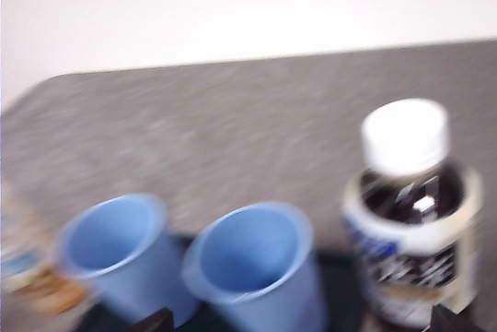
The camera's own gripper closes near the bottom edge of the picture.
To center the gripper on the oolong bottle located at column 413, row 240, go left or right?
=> That's right.
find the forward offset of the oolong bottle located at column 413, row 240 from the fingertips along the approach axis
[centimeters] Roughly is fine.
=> About 6 centimeters along the axis.
